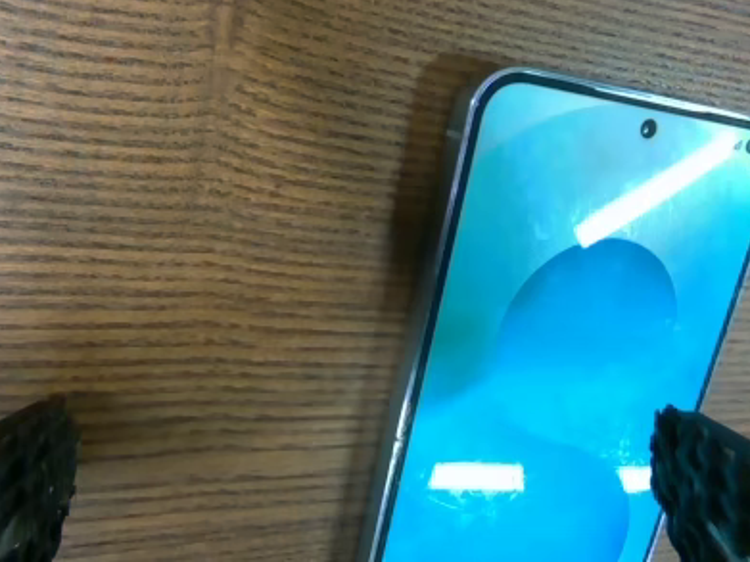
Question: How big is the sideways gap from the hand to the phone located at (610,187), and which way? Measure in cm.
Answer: 4.3 cm right.

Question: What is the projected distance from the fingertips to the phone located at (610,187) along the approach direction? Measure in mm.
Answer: Close to 31 mm.

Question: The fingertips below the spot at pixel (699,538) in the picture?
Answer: No.

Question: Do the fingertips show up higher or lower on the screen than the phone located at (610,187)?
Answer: The fingertips are lower in the picture.

